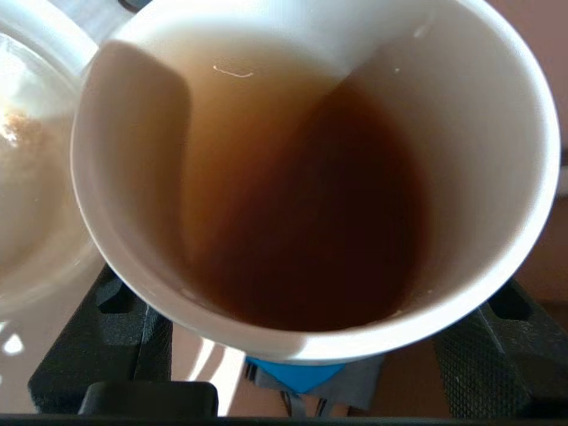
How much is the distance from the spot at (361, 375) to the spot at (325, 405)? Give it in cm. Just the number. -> 9.3
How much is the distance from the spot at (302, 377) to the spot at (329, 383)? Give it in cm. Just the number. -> 10.8
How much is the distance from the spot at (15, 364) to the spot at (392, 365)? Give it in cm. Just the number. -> 68.7
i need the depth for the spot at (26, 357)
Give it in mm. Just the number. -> 172
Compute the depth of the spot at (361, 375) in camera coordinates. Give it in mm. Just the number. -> 753
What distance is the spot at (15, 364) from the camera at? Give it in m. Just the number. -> 0.168
